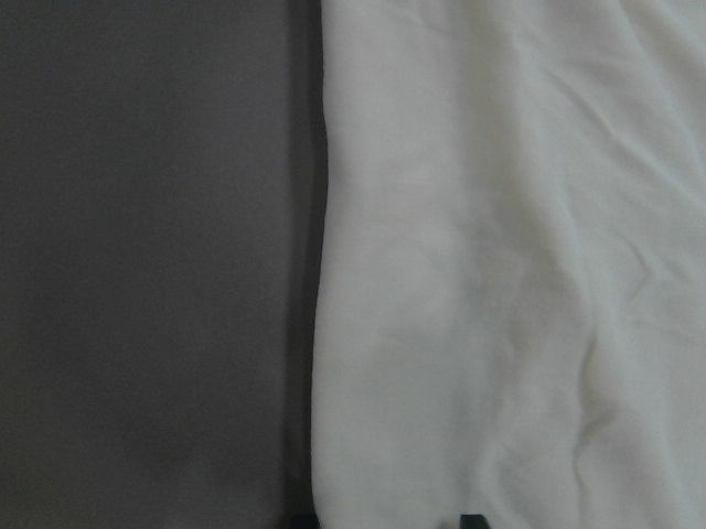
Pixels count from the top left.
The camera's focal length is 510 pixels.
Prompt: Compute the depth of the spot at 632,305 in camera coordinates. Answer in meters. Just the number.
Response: 0.165

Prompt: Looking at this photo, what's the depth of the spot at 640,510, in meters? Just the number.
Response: 0.161

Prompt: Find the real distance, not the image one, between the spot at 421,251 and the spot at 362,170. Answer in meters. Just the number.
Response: 0.031

